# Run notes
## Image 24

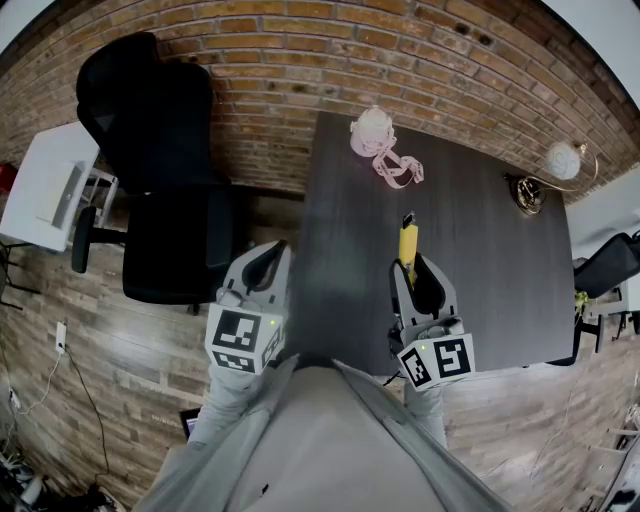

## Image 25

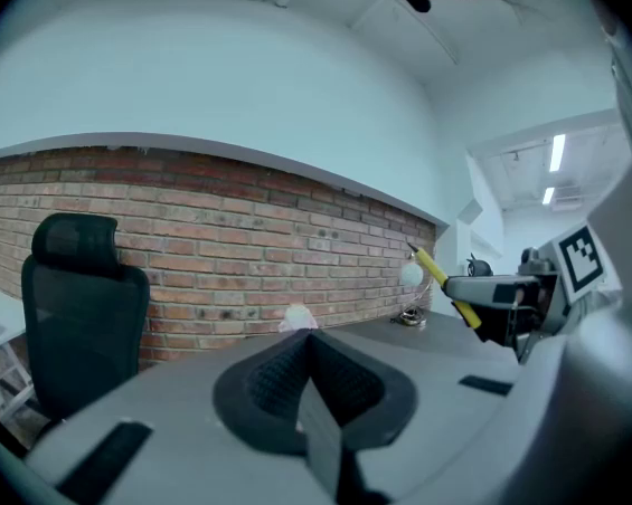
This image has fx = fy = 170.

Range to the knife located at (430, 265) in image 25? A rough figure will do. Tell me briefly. Approximately 0.19 meters.
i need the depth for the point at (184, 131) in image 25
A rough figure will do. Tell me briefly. About 0.36 meters from the camera.
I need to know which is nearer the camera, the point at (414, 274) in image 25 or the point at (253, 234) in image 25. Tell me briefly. The point at (253, 234) in image 25, by the look of it.
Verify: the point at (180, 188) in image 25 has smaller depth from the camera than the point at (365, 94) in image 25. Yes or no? yes
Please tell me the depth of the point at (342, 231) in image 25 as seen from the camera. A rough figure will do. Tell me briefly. The depth is 0.80 meters.
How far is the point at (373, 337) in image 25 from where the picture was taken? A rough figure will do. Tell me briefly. 0.67 meters, roughly.
